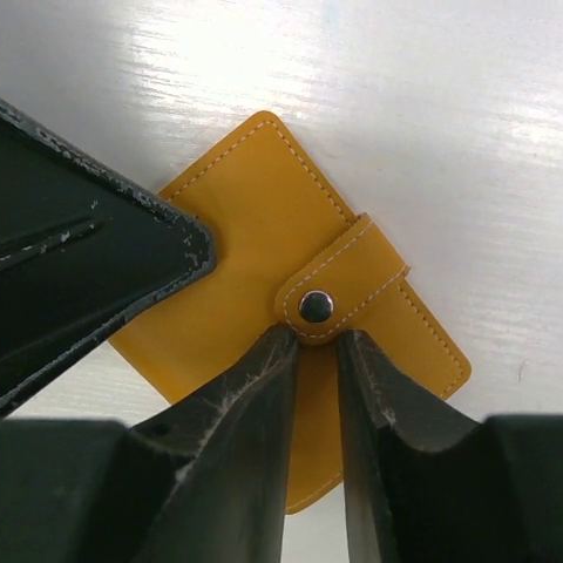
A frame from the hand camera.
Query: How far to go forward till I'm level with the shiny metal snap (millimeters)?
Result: 7 millimeters.
